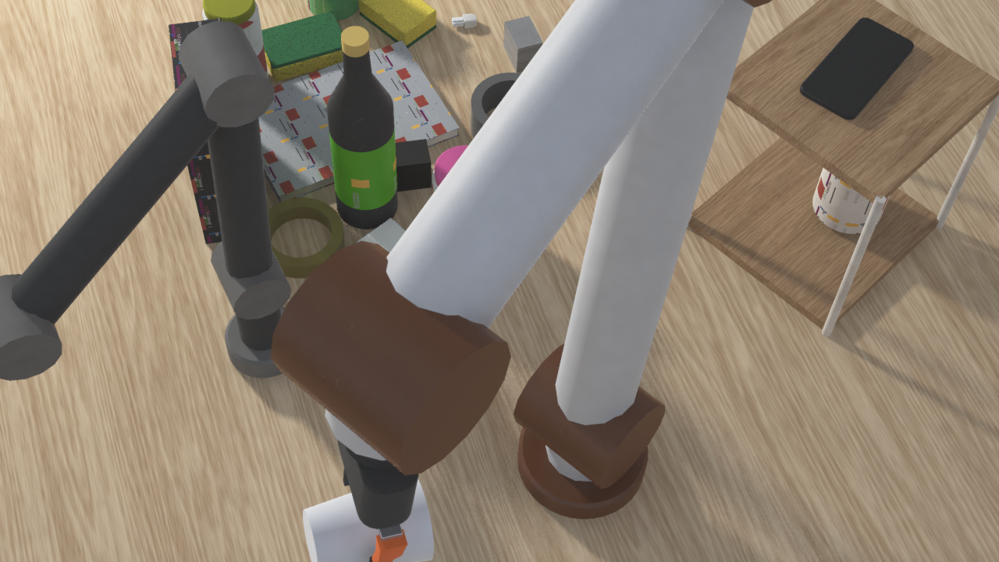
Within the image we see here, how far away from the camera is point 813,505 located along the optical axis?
63.15 inches

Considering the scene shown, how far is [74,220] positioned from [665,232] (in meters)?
0.522

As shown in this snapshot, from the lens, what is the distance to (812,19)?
165.5 centimetres

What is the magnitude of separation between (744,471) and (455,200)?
78.4 cm

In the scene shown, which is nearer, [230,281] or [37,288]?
[37,288]

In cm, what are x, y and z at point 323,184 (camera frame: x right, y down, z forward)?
(-22.1, -12.1, 182.7)

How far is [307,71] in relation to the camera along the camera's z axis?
193.1cm

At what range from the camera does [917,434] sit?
1.658m

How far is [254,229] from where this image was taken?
1.469 metres

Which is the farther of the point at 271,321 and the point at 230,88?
the point at 271,321

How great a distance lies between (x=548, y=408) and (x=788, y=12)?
0.813 metres

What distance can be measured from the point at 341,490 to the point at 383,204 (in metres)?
0.366

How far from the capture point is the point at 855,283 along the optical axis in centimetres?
175.6

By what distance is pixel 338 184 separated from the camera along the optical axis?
5.729 feet

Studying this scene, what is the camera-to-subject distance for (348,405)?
36.74 inches

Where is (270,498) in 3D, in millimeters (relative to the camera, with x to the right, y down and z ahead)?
(-250, 237, 1589)
